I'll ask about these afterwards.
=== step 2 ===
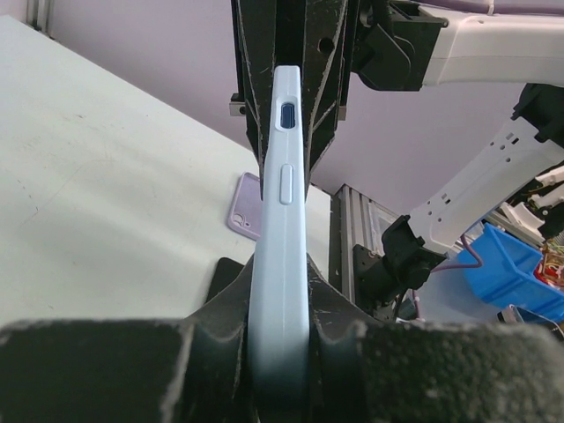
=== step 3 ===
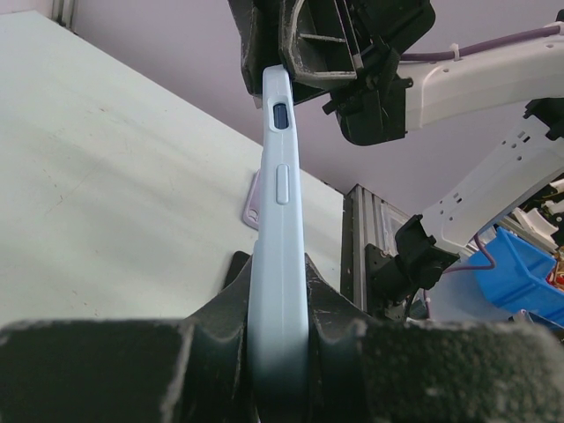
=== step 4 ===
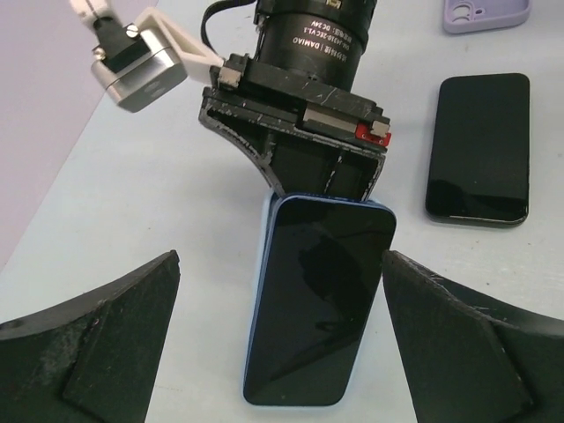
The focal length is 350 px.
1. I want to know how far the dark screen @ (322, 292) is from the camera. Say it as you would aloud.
nineteen centimetres
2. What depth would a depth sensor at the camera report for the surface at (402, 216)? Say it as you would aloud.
thirty centimetres
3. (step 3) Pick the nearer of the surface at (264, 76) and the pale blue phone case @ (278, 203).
the pale blue phone case @ (278, 203)
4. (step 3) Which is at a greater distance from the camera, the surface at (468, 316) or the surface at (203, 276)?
the surface at (468, 316)
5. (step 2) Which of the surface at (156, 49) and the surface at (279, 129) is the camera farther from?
the surface at (156, 49)
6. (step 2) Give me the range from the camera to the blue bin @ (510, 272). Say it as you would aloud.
seventy-one centimetres
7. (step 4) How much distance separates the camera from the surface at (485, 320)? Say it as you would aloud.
eight centimetres
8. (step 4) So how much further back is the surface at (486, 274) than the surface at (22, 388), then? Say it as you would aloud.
nineteen centimetres
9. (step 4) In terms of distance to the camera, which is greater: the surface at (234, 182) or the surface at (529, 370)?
the surface at (234, 182)
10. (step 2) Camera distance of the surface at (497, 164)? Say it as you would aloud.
forty-one centimetres
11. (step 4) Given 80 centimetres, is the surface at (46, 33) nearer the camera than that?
yes
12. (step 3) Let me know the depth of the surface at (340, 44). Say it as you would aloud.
twenty-one centimetres
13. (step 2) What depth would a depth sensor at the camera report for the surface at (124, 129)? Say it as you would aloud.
fifty-six centimetres
